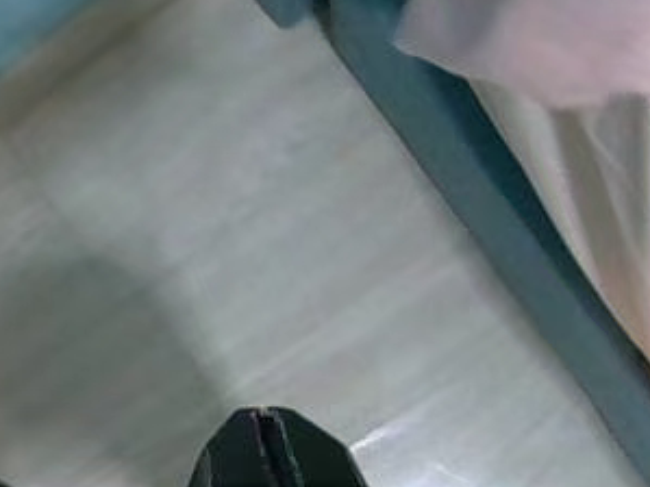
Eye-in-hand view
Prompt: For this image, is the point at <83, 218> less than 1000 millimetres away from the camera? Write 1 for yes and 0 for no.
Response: 1

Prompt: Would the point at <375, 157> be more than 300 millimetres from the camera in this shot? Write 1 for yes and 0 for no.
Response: 1

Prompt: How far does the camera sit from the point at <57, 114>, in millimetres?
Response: 656 millimetres

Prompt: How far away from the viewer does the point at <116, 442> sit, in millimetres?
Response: 630 millimetres

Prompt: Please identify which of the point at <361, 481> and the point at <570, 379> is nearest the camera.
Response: the point at <361, 481>

